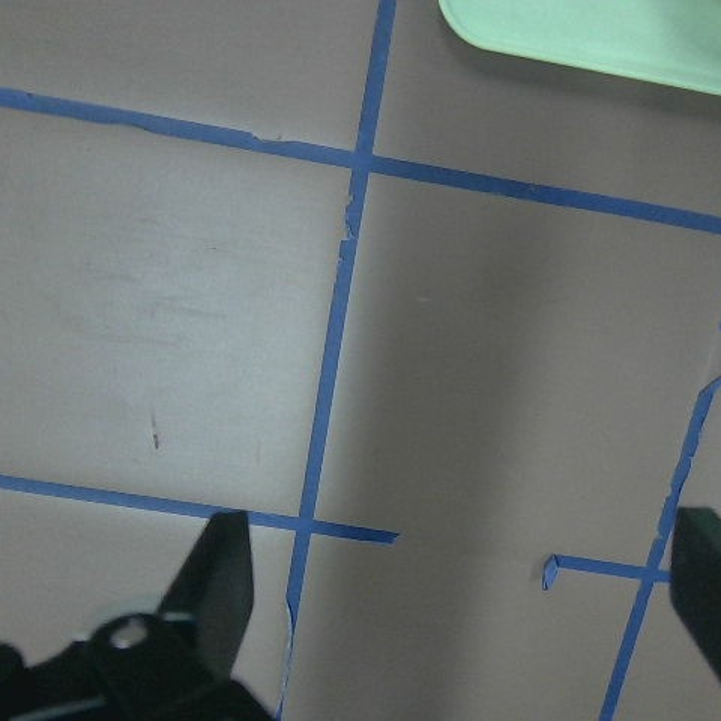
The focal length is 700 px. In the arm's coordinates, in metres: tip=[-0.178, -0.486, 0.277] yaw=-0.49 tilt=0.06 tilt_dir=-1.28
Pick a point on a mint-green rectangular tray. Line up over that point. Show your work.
Mint-green rectangular tray: pixel (712, 45)
Where the gripper would land: (418, 310)
Error right in the picture: about 0.163 m
Error up in the picture: about 0.145 m
Picture right, in the arm's axes = (cos(yaw), sin(yaw)) = (cos(-0.49), sin(-0.49)) = (0.882, -0.471)
Picture up, in the arm's axes = (-sin(yaw), cos(yaw)) = (0.471, 0.882)
Move = error right * picture right + error up * picture up = 0.163 * (0.882, -0.471) + 0.145 * (0.471, 0.882) = (0.212, 0.051) m
Target = tip + move = (-0.178, -0.486) + (0.212, 0.051) = (0.034, -0.435) m
Distance to move = sqrt(0.212^2 + 0.051^2) = 0.218 m
Lined up already (within 0.02 m)? 0.218 >= 0.02, so no
